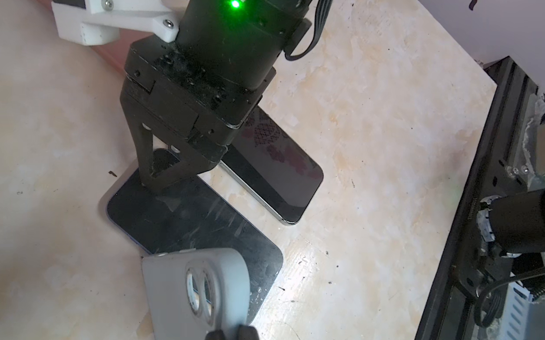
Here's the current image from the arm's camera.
Input: I want the one farther from the camera, point 27,175 or point 305,323.
Output: point 305,323
Input: Can you tell how far point 525,229 is from the camera? Use inches. Roughly is fine. Just the number.
Output: 14
Input: Point 134,229 and point 447,261: which of them is farther from the lens?
Output: point 447,261
Input: Give me the depth of point 542,47. Use inches. Roughly is fine. Just the number.
Output: 22
Input: point 105,191 further than 4 inches from cam
Output: yes
